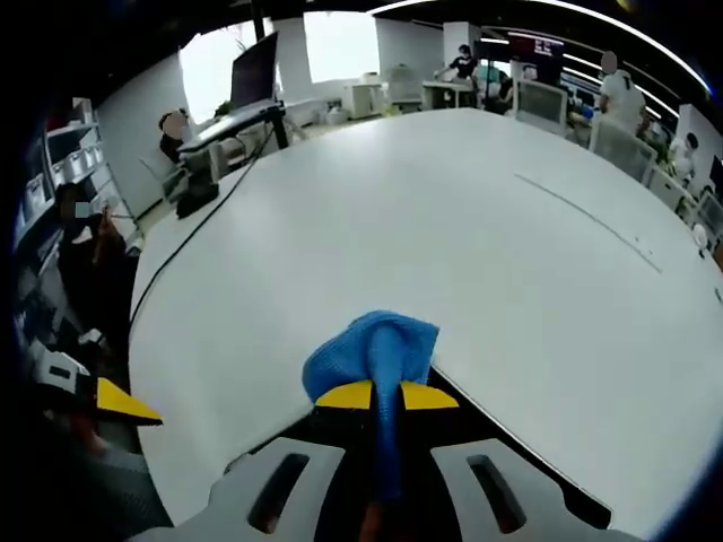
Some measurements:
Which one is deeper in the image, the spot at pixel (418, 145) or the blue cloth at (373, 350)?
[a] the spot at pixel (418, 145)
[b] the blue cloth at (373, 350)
a
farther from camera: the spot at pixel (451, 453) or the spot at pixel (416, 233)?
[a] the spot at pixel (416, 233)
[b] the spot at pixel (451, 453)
a
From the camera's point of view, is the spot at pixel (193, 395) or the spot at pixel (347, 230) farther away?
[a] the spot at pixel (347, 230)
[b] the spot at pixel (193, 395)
a
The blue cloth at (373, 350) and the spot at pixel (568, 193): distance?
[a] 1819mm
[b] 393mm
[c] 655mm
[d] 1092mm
b
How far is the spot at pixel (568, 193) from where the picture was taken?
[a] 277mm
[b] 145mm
a
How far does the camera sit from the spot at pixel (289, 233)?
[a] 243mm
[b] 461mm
a
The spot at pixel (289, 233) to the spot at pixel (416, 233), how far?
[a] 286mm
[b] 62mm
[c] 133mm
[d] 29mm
c
